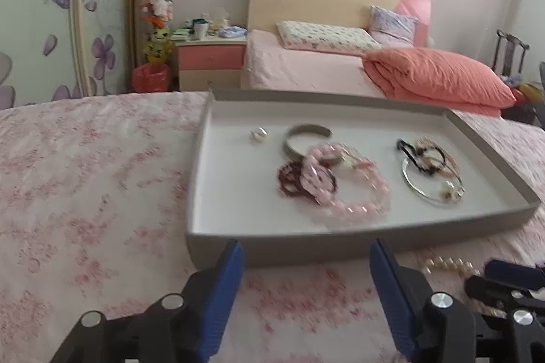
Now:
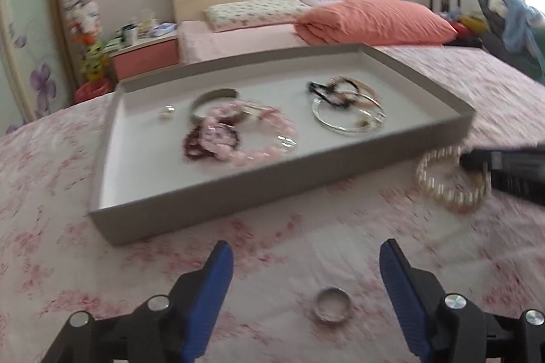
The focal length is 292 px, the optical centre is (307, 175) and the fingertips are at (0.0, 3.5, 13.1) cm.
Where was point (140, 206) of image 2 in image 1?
[243, 240]
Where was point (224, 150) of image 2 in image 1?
[325, 196]
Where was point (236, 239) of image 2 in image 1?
[330, 288]
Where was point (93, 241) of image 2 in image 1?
[169, 254]
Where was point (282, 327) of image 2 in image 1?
out of view
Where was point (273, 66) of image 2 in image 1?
[365, 113]
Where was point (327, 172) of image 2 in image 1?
[415, 239]
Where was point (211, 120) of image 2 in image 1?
[312, 160]
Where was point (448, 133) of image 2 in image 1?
[515, 220]
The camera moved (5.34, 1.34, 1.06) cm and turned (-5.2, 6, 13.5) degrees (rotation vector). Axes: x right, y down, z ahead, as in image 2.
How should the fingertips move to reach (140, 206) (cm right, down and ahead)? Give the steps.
In image 1: (243, 240)
Lens distortion: too large to triangulate
Depth ≈ 14.5 cm
Right of the camera ≈ -9.4 cm
Down from the camera ≈ 1.8 cm
From the fingertips = (right, down, depth) - fingertips = (-9.4, 1.8, 14.5) - (0.0, 3.5, 13.1) = (-9.4, -1.7, 1.4) cm
Between the fingers? no
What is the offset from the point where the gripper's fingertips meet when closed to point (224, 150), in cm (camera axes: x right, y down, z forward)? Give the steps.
In image 1: (325, 196)
Lens distortion: small
Corrected for the turn = (325, 196) rotated by (5.2, -6, -13.5) degrees = (296, 168)
Shift in x = 296 - 224 = 72 px
Pixels from centre = 296 - 307 = -11 px
Depth = (focal length · move right - pixels from centre · move ahead) / shift = (292 · 5.34 - (-11) · 1.06) / 72 = (1559.28 - (-11.66)) / 72 = 1570.94 / 72 = 21.8 cm
Right of the camera ≈ -6.4 cm
Down from the camera ≈ -1.9 cm
From the fingertips = (right, down, depth) - fingertips = (-6.4, -1.9, 21.8) - (0.0, 3.5, 13.1) = (-6.4, -5.4, 8.7) cm
Between the fingers? no
